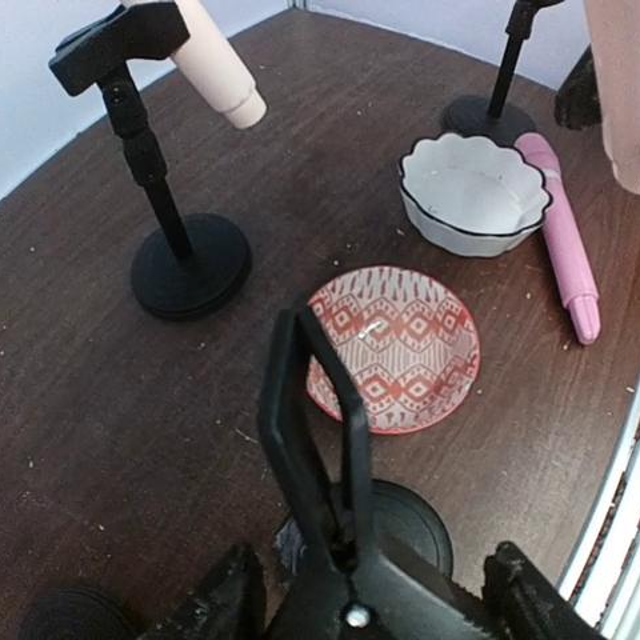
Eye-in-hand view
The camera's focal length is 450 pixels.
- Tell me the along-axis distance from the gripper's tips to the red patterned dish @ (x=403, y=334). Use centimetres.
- 23.7 centimetres in the pointing direction.
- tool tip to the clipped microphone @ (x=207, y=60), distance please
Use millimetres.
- It's 252 millimetres.
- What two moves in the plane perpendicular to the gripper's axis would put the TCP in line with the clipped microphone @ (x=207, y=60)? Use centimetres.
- The alignment correction needed for the clipped microphone @ (x=207, y=60) in the gripper's frame is 9.3 centimetres to the left and 13.9 centimetres up.
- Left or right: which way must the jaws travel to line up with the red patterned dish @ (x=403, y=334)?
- Right, no doubt.
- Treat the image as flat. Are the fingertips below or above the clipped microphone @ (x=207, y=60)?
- In the image, the fingertips are below the clipped microphone @ (x=207, y=60).
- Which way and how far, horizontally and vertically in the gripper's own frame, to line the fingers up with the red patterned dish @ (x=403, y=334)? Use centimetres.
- Move 2.2 centimetres to the right and 4.9 centimetres down.
